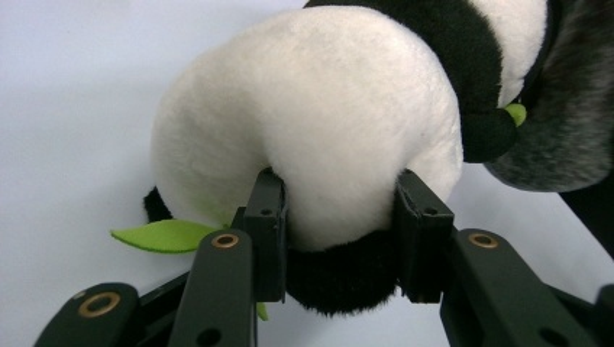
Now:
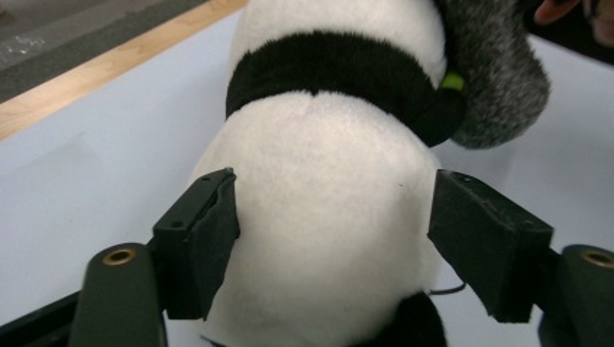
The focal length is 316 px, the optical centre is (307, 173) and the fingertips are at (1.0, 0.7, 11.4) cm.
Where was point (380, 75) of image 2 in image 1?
[462, 46]
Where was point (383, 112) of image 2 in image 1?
[444, 71]
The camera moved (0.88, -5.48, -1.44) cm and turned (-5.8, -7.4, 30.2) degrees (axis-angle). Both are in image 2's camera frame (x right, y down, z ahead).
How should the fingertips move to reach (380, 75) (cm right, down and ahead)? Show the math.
In image 1: (462, 46)
Lens distortion: small
Corrected for the turn = (462, 46) rotated by (5.8, 7.4, -30.2) degrees = (418, -82)
Disparity in y = -82 - 75 = -157 px
Pixels from centre = -82 - 173 = -255 px
Depth = (focal length * move down - pixels from centre * move ahead) / disparity = (316 * (-5.48) - (-255) * (-1.44)) / (-157) = (-1731.68 - 367.2) / (-157) = -2098.88 / (-157) = 13.4 cm
Right of the camera = (x - centre x) * depth / focal length = (380 - 307) * 13.4 / 316 = 3.1 cm
Down from the camera = (y - centre y) * depth / focal length = (75 - 173) * 13.4 / 316 = -4.2 cm
From the fingertips = (right, down, depth) - fingertips = (3.1, -4.2, 13.4) - (1.0, 0.7, 11.4) = (2.1, -4.9, 2.0) cm
Would closing now pinch that exact spot? no
